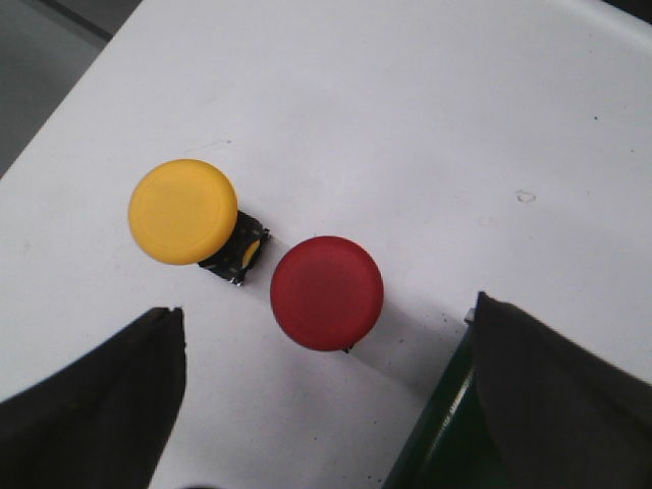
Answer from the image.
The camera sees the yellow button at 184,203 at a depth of 18 centimeters.
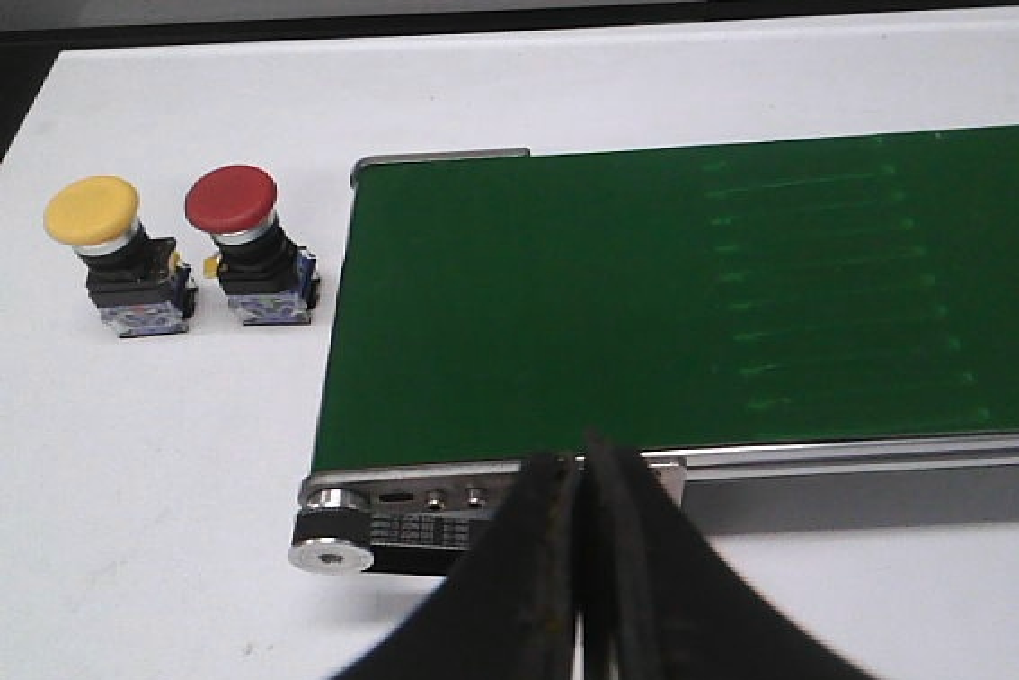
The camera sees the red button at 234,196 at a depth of 38 centimeters.
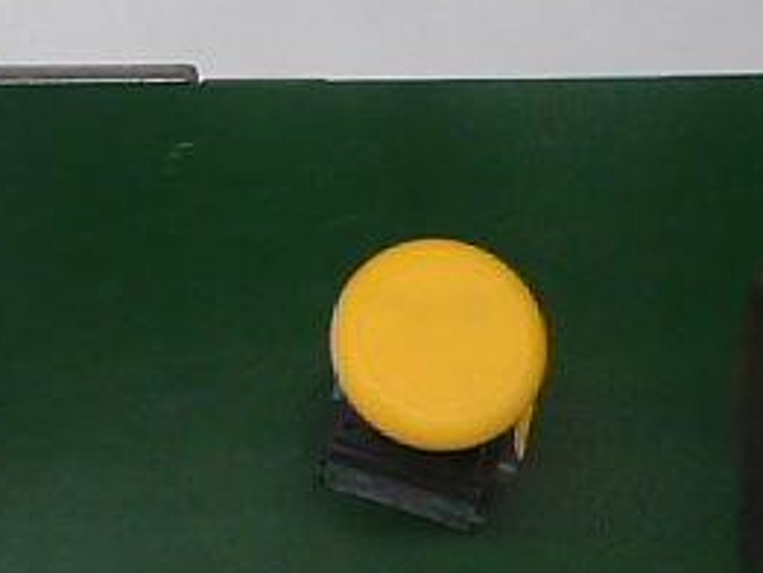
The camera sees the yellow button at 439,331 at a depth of 28 centimeters.
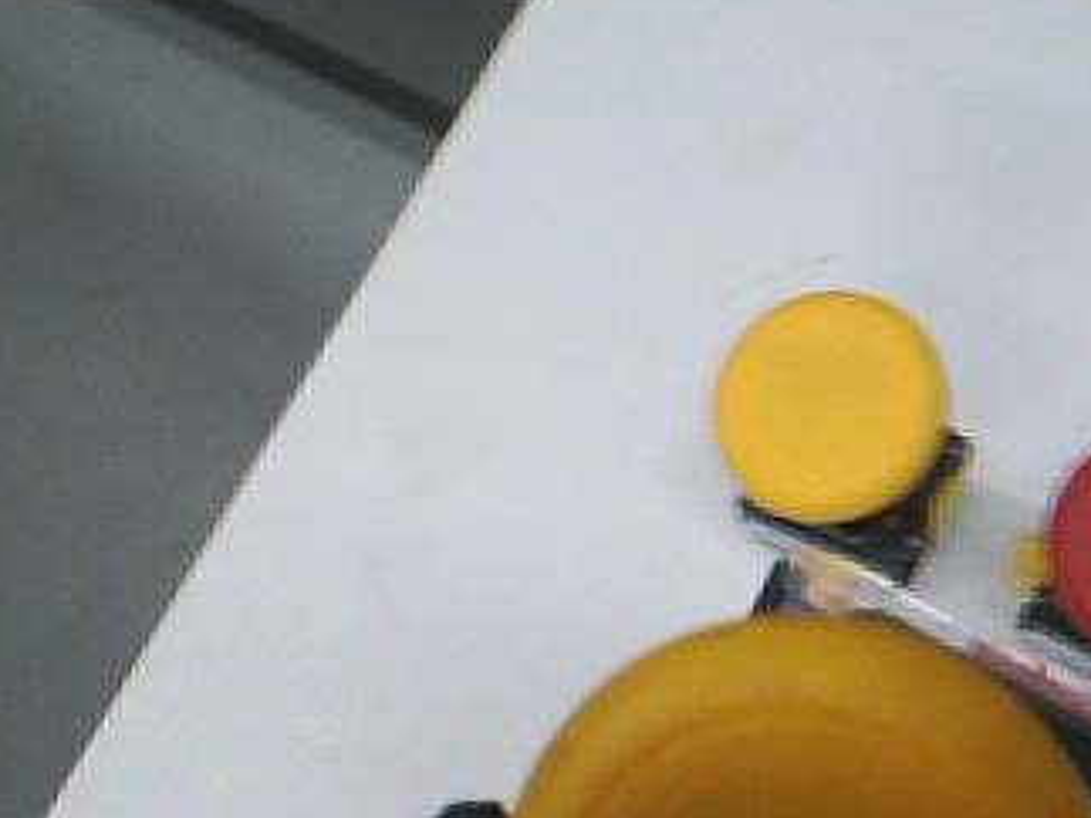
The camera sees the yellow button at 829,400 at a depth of 26 centimeters.
